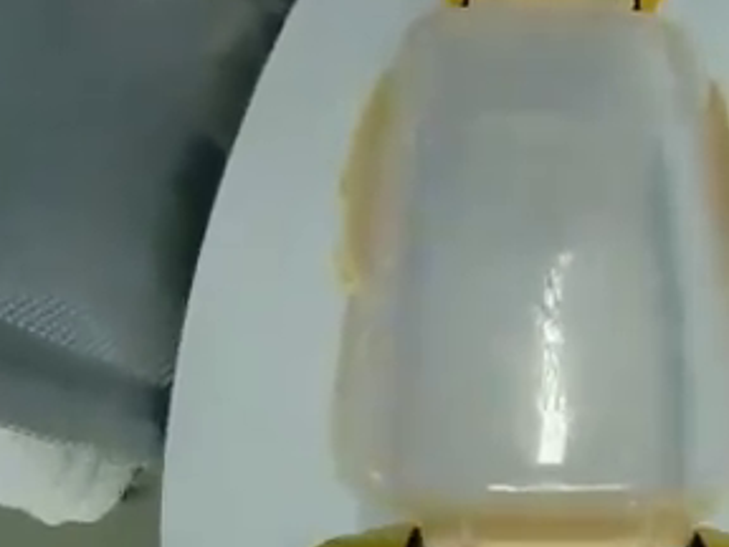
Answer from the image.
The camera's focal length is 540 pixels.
distance from camera to the surface at <342, 41>:
0.292 m
the surface at <727, 353>–the surface at <342, 41> distance:
0.256 m
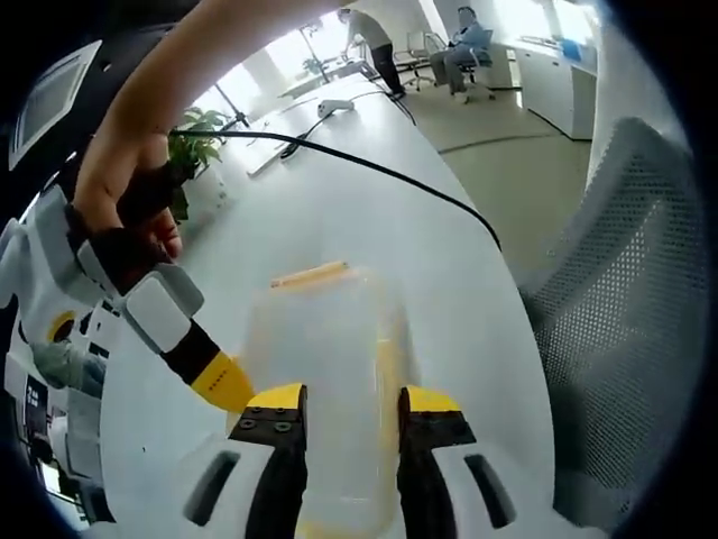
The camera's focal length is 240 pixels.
distance from camera to the surface at <214, 319>:
0.303 m
the surface at <235, 161>–the surface at <334, 115> distance:
0.463 m
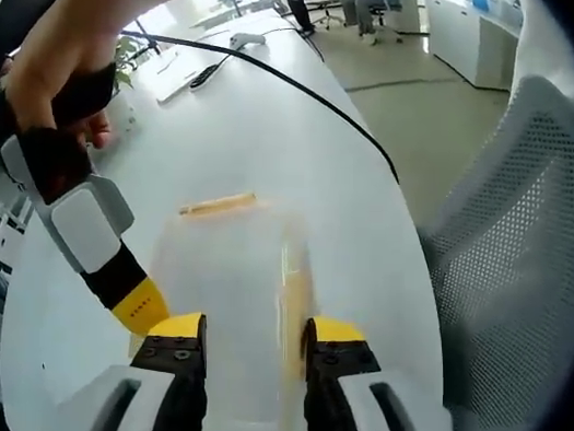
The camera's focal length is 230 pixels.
distance from camera to the surface at <314, 371>:
0.069 m
the surface at <314, 371>–the surface at <176, 279> distance:
0.198 m
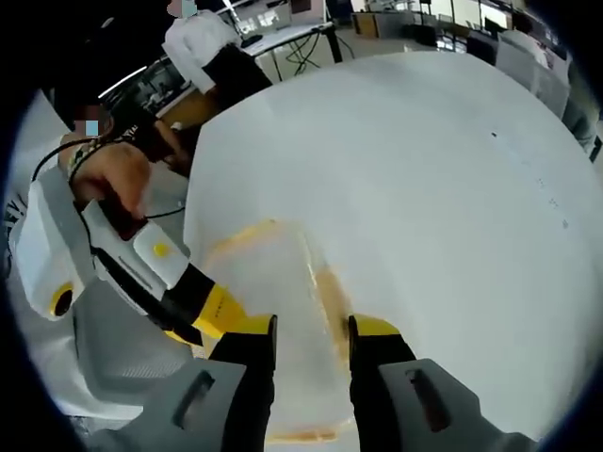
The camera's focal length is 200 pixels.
distance from camera to the surface at <476, 282>:
0.149 m
the surface at <248, 167>–the surface at <348, 120> distance:
0.192 m
